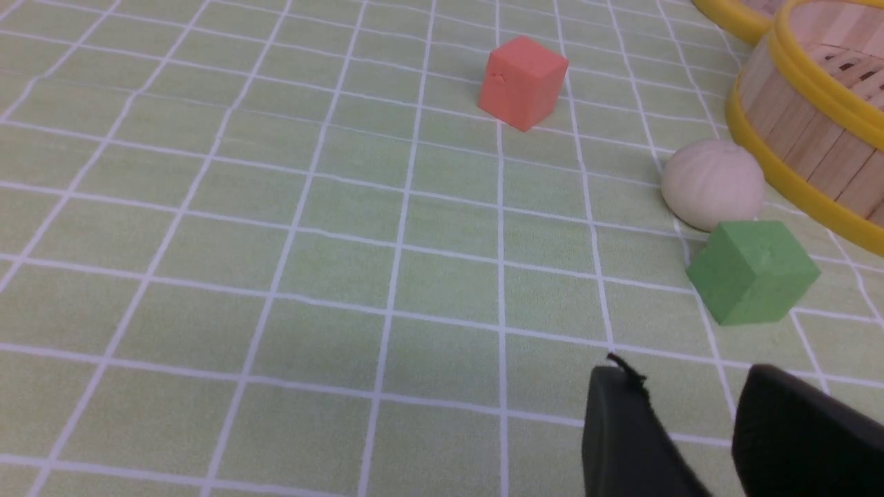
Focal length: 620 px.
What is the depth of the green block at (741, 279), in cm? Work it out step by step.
Actual span ≈ 5.0 cm
Endpoints: (710, 311), (789, 232)
Span in pixels = sqrt((789 - 710)^2 + (311 - 232)^2) = 112 px
Depth = focal length * actual span / span in pixels = 620 * 5.0 / 112 = 27.7 cm
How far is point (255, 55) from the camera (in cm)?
37.5
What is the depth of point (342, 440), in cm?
21.4
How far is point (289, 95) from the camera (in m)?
0.352
